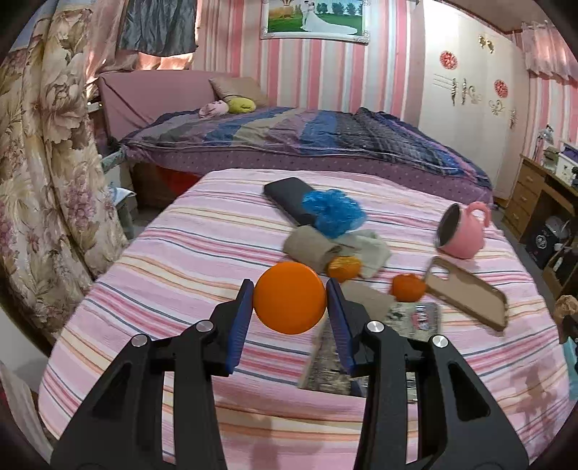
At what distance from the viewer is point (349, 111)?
2396 mm

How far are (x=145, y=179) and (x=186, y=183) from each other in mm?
350

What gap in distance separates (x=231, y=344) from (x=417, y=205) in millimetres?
432

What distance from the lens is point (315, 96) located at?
2381mm

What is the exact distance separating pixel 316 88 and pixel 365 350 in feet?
9.465

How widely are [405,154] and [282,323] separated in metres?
0.930

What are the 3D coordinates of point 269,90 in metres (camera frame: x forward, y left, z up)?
(2.440, 0.247, 1.779)

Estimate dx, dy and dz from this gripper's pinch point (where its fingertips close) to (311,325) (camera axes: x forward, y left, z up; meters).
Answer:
(-0.025, -0.011, -0.014)

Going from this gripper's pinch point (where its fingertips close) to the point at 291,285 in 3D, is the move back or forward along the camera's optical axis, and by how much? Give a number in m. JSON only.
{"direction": "back", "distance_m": 0.019}

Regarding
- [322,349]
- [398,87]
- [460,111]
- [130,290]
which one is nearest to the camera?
[322,349]

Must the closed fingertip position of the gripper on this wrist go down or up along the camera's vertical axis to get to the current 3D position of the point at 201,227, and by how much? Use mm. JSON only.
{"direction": "up", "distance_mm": 39}

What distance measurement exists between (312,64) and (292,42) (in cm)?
40.4

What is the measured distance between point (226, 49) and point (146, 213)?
96.55 inches

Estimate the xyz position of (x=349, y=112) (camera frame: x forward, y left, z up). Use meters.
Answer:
(2.396, -0.739, 1.441)

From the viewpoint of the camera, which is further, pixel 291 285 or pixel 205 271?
pixel 205 271

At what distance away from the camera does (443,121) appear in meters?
1.644

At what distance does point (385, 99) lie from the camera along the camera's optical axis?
2196mm

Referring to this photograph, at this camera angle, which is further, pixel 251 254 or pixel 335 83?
pixel 335 83

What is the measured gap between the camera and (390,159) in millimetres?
799

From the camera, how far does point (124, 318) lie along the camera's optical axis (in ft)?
0.575

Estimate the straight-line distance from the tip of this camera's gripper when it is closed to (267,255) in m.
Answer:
0.149

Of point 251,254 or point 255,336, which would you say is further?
point 251,254

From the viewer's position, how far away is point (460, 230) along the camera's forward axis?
0.815 ft

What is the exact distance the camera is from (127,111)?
3.474ft

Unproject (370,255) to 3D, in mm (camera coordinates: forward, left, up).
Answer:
(265, -102, -32)

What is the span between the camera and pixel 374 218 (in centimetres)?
35.4

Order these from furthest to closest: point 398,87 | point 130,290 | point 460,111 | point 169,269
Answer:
point 398,87, point 460,111, point 169,269, point 130,290
